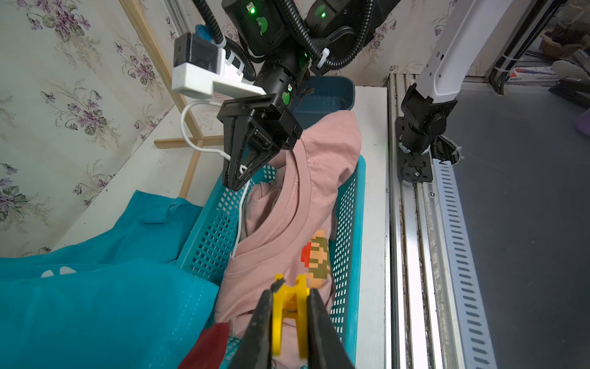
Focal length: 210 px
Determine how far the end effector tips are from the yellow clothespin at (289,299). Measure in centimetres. ~0.2 cm
